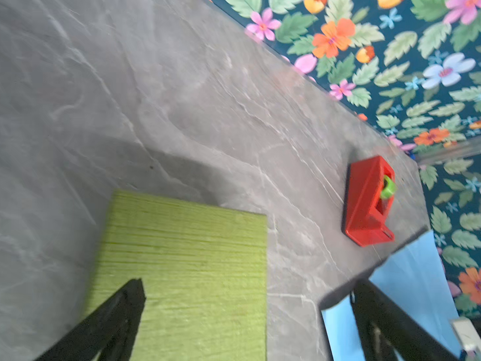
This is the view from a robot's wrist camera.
the red tape dispenser length estimate: 6.1 inches.
viewer distance to the red tape dispenser: 15.9 inches.
